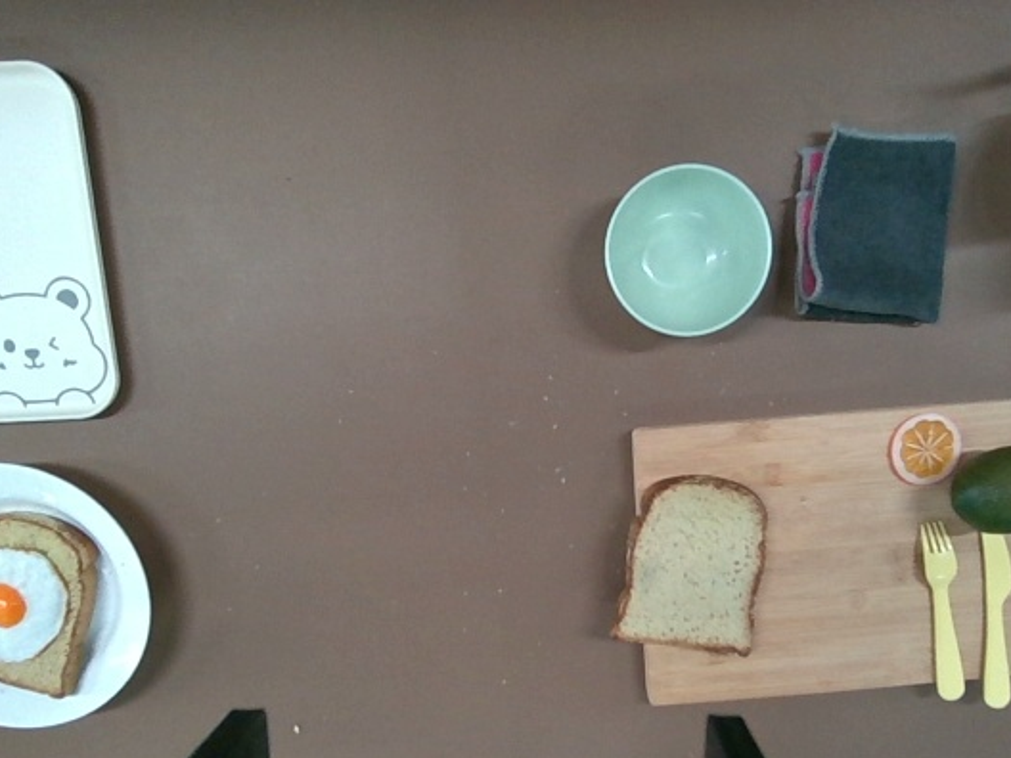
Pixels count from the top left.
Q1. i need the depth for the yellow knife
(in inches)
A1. Maybe 24 inches.

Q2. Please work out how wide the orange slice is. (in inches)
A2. Looks like 2 inches.

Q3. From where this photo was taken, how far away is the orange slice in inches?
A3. The orange slice sits about 23 inches away.

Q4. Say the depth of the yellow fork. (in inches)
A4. 24 inches or so.

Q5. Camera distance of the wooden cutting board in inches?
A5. Around 24 inches.

